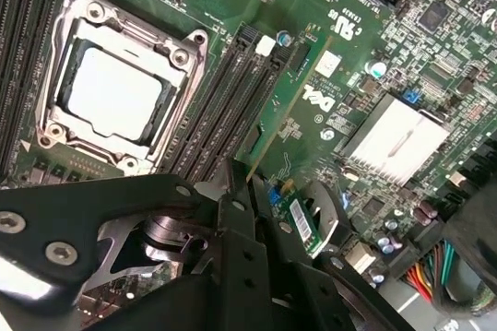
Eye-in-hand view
Operator: Would you mind estimating how wide the CPU socket near (124,79) is? Report lengths in cm.
Robot: around 7.6 cm
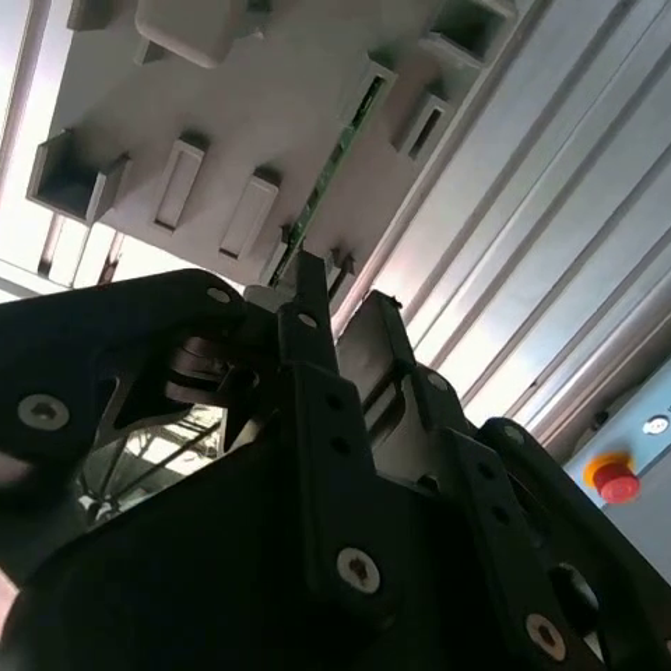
Operator: Would you mind estimating how wide the red stop button is? Report lengths in cm.
Robot: around 2.7 cm
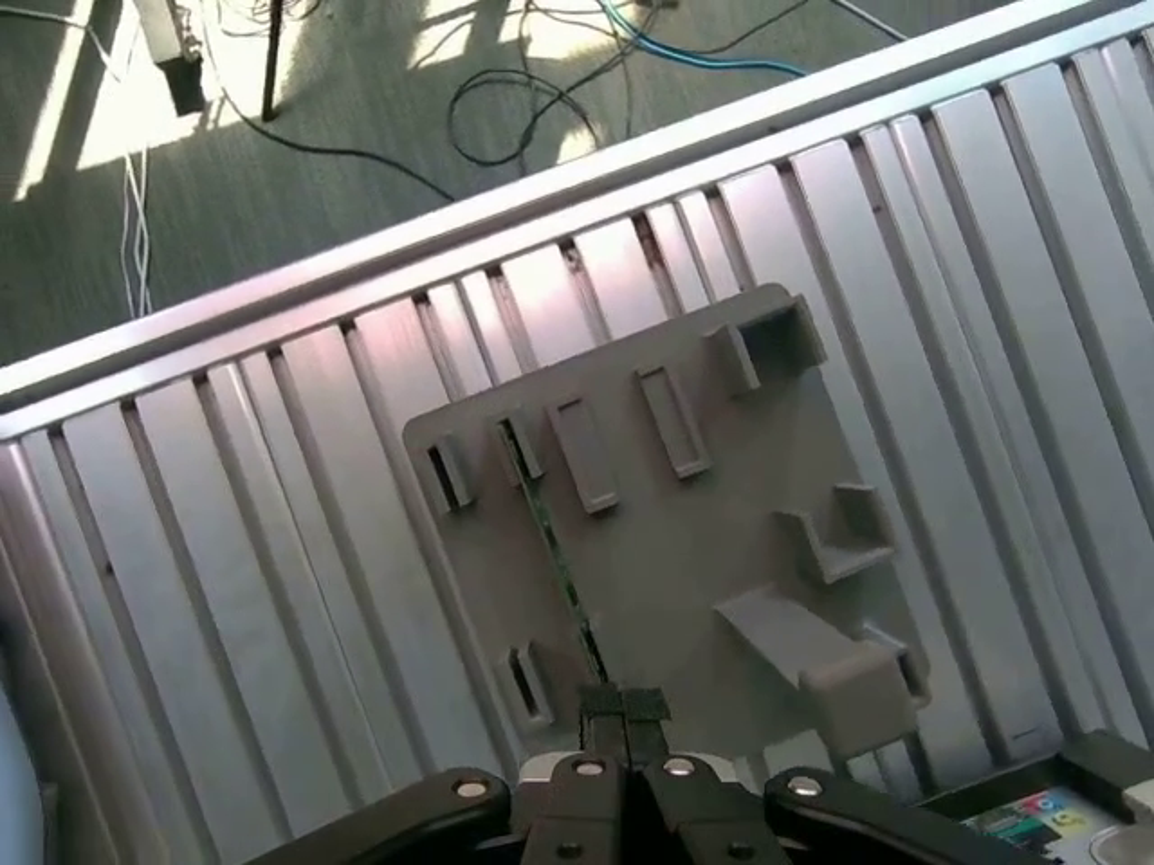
Operator: Would you mind estimating how wide the grey holder near (691,469) is? Report lengths in cm.
Robot: around 20.0 cm
